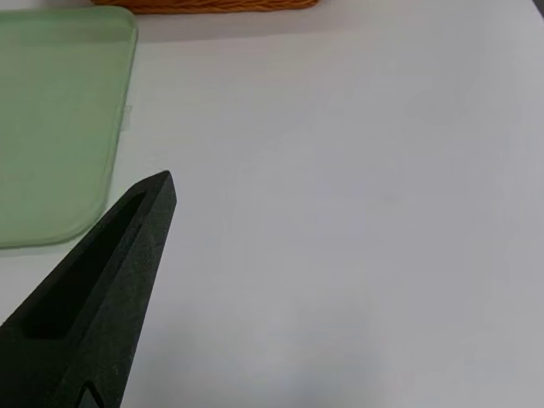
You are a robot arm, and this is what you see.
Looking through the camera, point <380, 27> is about 48 cm away.
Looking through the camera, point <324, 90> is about 43 cm away.
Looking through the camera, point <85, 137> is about 41 cm away.
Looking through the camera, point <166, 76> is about 45 cm away.
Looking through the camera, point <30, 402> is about 7 cm away.
